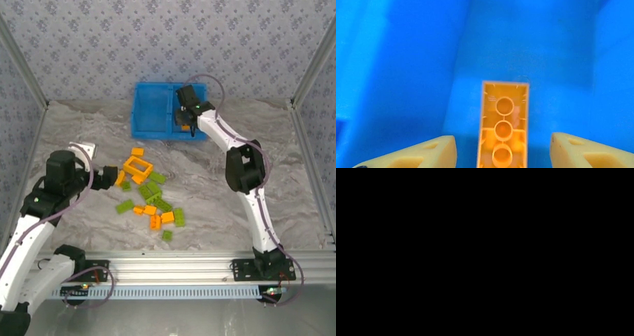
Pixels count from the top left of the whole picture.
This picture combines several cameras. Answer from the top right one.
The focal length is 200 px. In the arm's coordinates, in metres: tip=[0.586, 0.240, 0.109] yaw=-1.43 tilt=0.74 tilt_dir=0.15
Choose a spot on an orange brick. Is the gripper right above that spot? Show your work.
Orange brick: pixel (504, 131)
Going straight down, the gripper lands at: (503, 139)
Gap right in the picture ≈ 0.001 m
Gap up in the picture ≈ 0.005 m
Picture right, in the arm's axes = (cos(yaw), sin(yaw)) = (cos(-1.43), sin(-1.43)) = (0.140, -0.990)
Picture up, in the arm's axes = (-sin(yaw), cos(yaw)) = (0.990, 0.140)
Move = gap right * picture right + gap up * picture up = 0.001 * (0.140, -0.990) + 0.005 * (0.990, 0.140) = (0.005, 0.000) m
New position = tip + move = (0.586, 0.240) + (0.005, 0.000) = (0.591, 0.240) m
Length of the move = sqrt(0.005^2 + 0.000^2) = 0.005 m
Lined up (within 0.02 m)? 0.005 < 0.02, so yes
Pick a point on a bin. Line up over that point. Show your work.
Bin: pixel (531, 21)
Going straight down, the gripper lands at: (503, 139)
Gap right in the picture ≈ 0.029 m
Gap up in the picture ≈ 0.107 m
Picture right, in the arm's axes = (cos(yaw), sin(yaw)) = (cos(-1.43), sin(-1.43)) = (0.140, -0.990)
Picture up, in the arm's axes = (-sin(yaw), cos(yaw)) = (0.990, 0.140)
Move = gap right * picture right + gap up * picture up = 0.029 * (0.140, -0.990) + 0.107 * (0.990, 0.140) = (0.110, -0.014) m
New position = tip + move = (0.586, 0.240) + (0.110, -0.014) = (0.696, 0.226) m
Length of the move = sqrt(0.110^2 + (-0.014)^2) = 0.111 m
Lined up already (within 0.02 m)? 0.111 >= 0.02, so no
